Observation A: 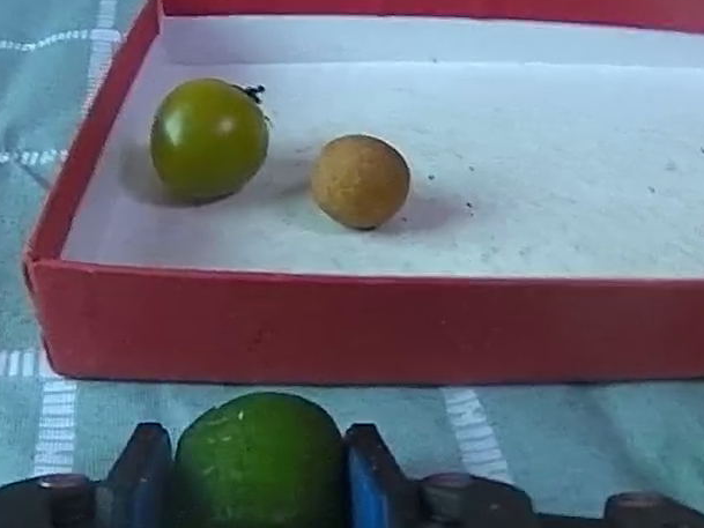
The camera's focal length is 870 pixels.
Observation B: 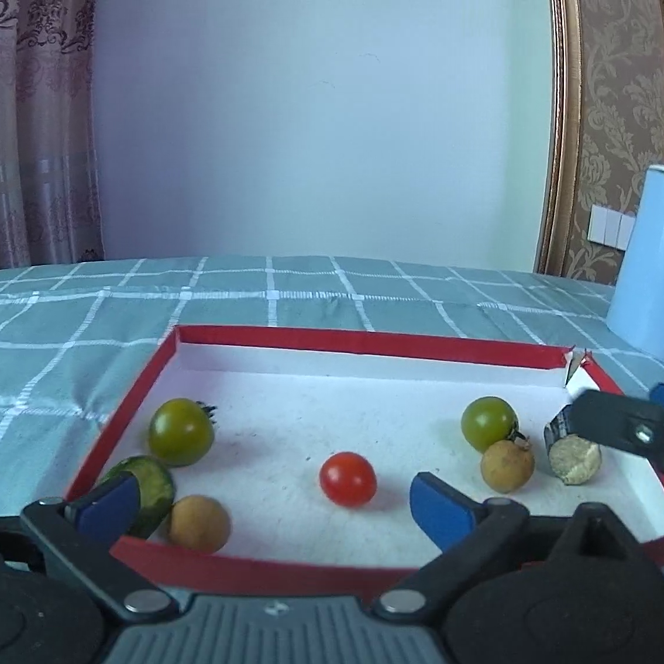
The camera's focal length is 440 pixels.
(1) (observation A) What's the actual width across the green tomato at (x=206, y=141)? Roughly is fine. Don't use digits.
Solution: Three centimetres.
